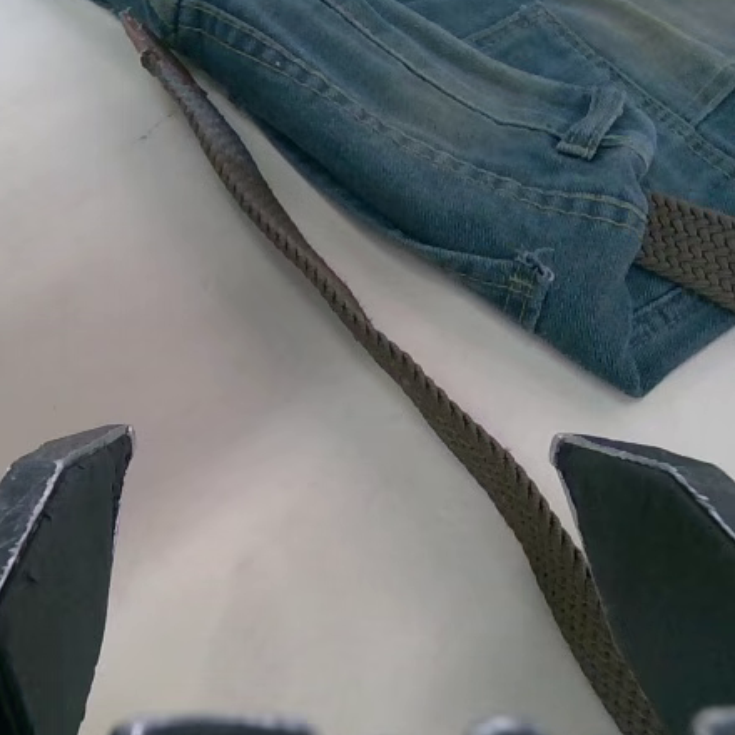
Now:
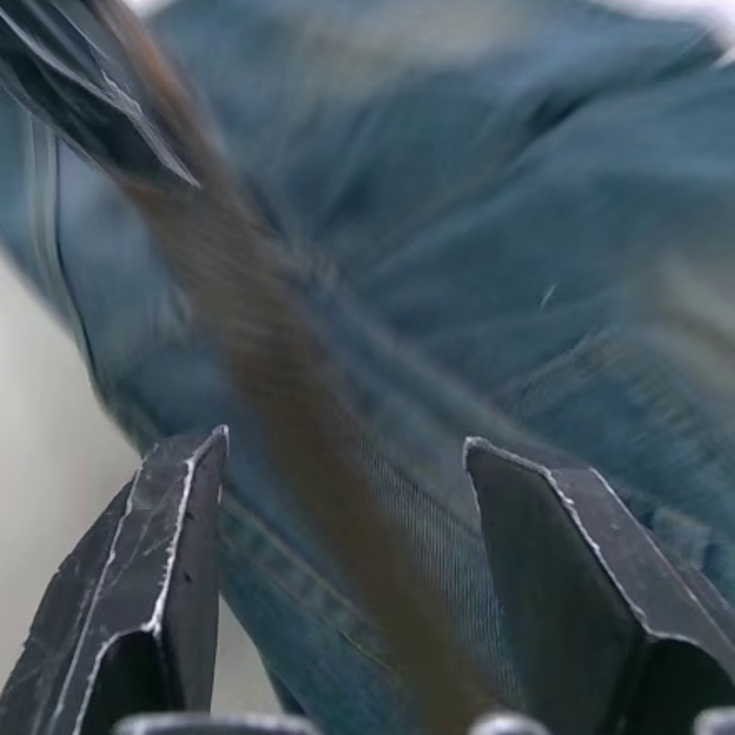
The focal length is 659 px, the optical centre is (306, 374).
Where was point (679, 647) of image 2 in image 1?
on the gripper
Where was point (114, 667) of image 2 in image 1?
on the gripper
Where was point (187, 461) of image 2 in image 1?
on the gripper
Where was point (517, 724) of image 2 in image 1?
on the gripper
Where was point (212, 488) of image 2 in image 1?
on the gripper
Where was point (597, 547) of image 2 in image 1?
on the gripper
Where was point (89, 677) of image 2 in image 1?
on the gripper
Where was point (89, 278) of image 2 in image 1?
out of view
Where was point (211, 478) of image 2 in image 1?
on the gripper
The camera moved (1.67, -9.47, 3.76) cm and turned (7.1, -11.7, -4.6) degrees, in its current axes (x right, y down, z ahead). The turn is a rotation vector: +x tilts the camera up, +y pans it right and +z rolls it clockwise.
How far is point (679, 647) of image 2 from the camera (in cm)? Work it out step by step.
Same point in image 1: it moves with the camera, so can't triangulate
Depth ~ 5.8 cm
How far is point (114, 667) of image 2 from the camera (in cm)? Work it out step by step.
Same point in image 1: it moves with the camera, so can't triangulate
Depth ~ 5.8 cm
